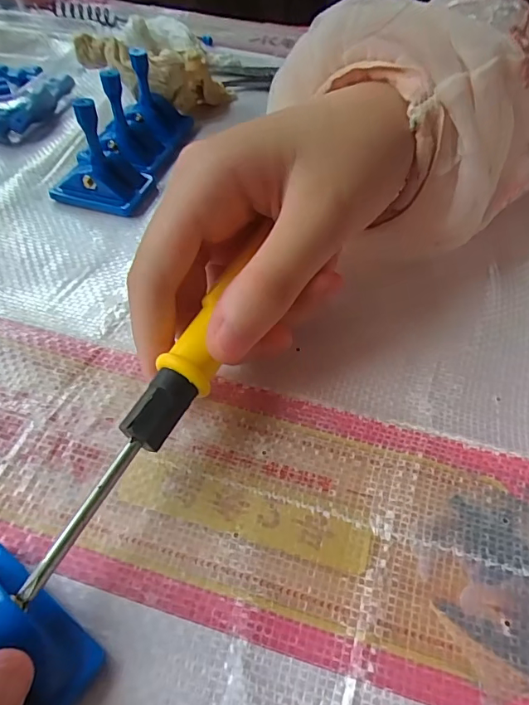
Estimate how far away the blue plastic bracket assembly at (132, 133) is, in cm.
24.9
